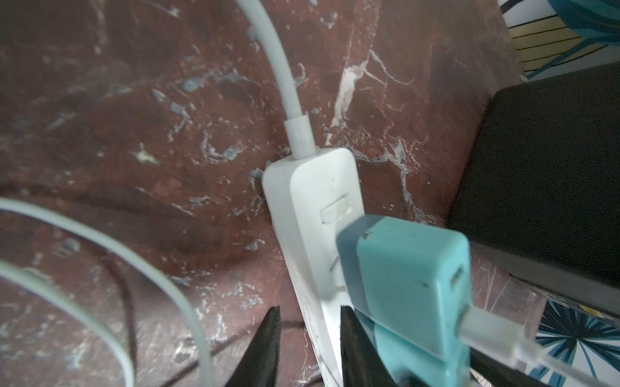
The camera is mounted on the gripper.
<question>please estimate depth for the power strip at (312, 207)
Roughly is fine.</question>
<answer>0.09 m</answer>
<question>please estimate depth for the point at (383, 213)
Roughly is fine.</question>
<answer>0.16 m</answer>
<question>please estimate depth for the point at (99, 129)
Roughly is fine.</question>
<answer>0.08 m</answer>
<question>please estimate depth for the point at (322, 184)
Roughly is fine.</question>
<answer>0.09 m</answer>
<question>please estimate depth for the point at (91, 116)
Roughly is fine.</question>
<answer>0.08 m</answer>
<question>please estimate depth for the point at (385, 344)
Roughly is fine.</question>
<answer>0.10 m</answer>
